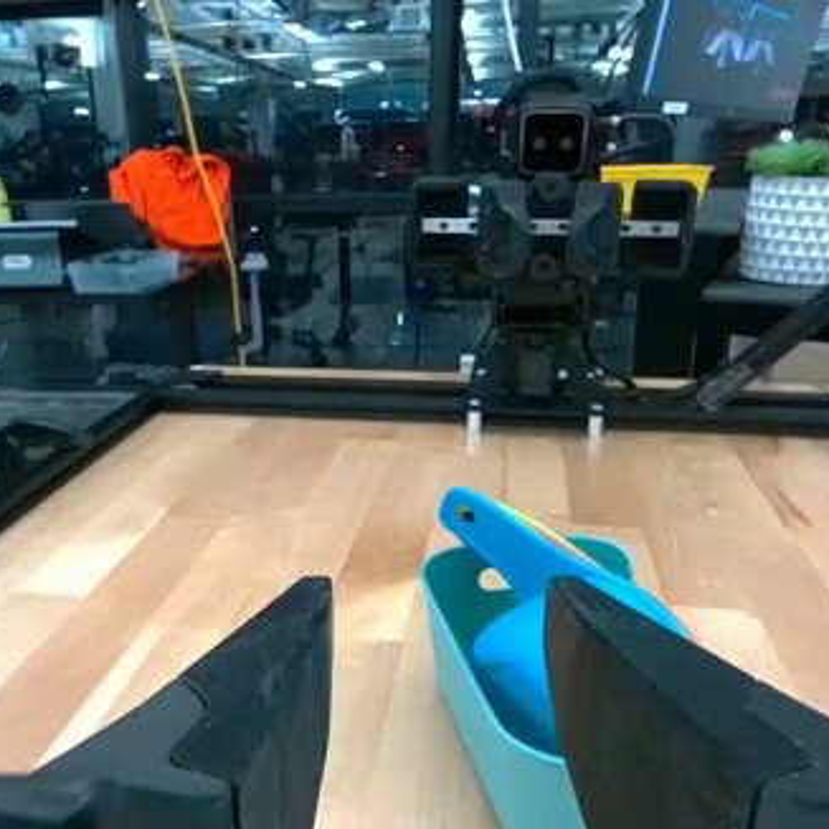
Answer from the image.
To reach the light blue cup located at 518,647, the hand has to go right.
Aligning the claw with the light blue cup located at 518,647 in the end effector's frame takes 0.048 m to the right and 0.111 m down.
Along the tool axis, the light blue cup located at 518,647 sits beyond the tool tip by 0.165 m.
